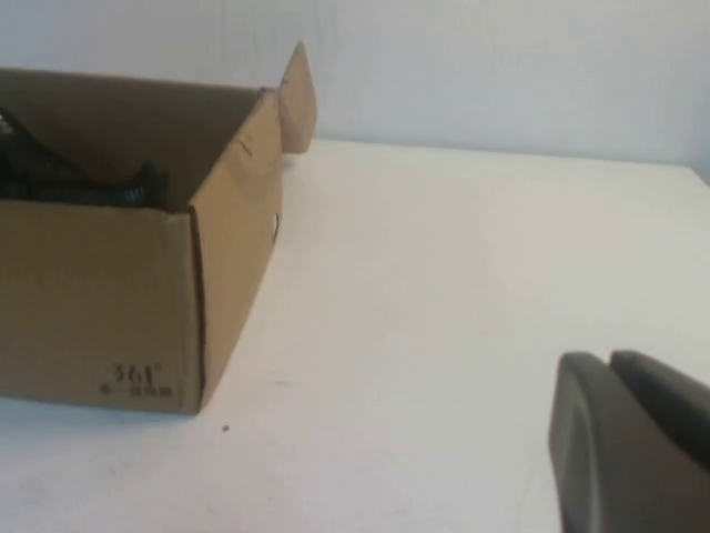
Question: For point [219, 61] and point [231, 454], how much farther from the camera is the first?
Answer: Depth difference is 15.2 inches.

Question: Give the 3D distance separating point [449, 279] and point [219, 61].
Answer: Roughly 15.2 inches.

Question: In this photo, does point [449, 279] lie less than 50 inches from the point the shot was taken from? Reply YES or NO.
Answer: YES

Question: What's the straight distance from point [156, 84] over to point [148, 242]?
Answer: 8.4 inches

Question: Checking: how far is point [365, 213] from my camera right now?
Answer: The camera is 23.8 inches from point [365, 213].

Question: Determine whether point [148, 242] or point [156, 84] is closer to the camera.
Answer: Point [148, 242], I think.

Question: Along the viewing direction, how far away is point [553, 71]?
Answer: 28.0 inches, roughly.

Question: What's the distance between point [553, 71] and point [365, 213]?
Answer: Straight line: 11.0 inches.

